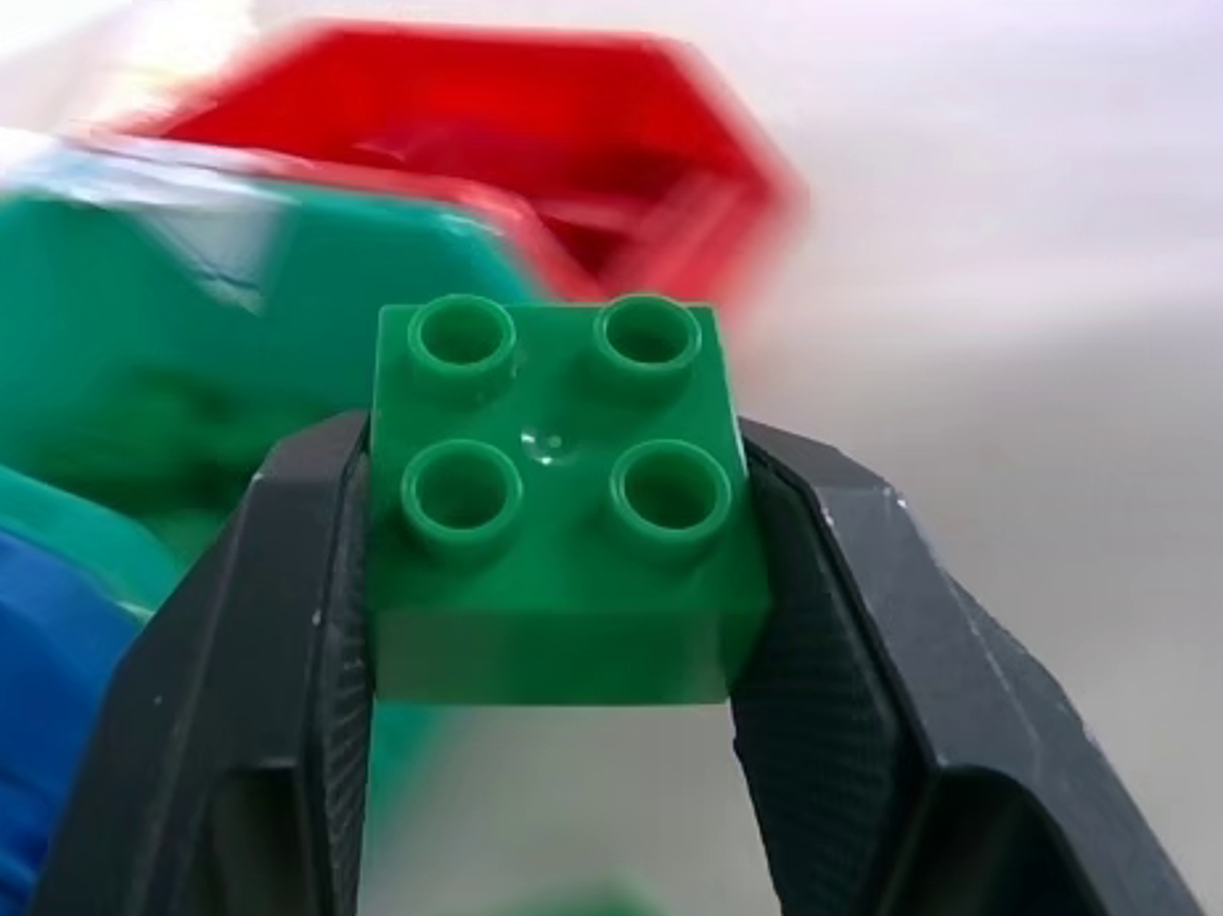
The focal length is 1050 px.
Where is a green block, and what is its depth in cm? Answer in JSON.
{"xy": [562, 554], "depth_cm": 8.1}
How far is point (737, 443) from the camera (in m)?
0.086
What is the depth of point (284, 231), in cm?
27.3
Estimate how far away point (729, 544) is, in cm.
8.0
